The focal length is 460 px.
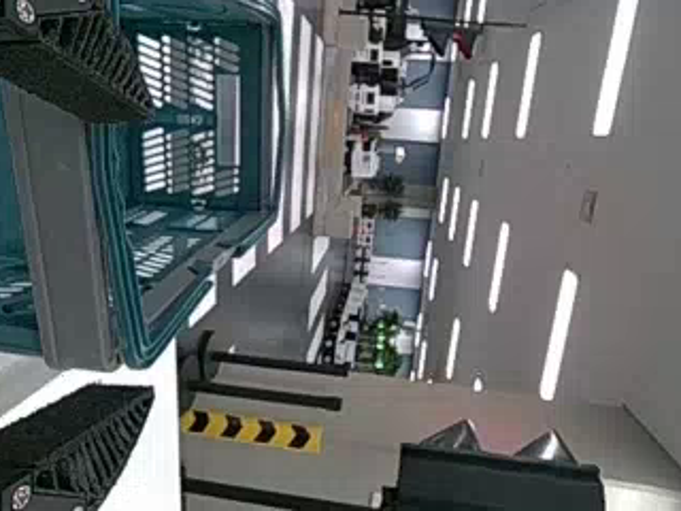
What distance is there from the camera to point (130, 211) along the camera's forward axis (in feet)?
1.493

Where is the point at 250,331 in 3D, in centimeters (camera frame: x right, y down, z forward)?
(-76.5, 63.6, 386.6)

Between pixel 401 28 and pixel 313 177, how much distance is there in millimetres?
4809

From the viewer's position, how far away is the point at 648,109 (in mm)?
3151

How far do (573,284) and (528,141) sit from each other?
2.444 meters

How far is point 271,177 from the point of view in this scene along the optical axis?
1.563 ft

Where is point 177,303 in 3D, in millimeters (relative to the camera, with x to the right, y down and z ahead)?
(-97, 29, 272)

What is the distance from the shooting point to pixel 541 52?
5562 mm

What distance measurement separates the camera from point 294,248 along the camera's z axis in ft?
17.712

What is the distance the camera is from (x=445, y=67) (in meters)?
11.210

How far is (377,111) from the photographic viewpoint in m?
9.251

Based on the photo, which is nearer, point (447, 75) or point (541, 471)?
point (541, 471)

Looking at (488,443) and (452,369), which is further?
(452,369)

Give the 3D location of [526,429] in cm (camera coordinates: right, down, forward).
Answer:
(108.2, 101.4, 271.9)

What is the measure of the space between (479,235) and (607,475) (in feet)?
18.805

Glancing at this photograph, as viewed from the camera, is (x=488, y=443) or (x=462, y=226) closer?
(x=488, y=443)

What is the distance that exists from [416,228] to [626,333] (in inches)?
345.23

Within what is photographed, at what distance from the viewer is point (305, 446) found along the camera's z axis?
8.065 ft

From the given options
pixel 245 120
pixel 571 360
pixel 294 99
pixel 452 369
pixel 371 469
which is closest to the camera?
pixel 245 120

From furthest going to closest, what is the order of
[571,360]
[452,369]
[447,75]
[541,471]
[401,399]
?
[447,75], [452,369], [571,360], [401,399], [541,471]

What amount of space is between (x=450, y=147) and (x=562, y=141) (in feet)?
21.574

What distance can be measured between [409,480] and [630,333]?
7.130 feet

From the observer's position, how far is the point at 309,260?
6723 millimetres
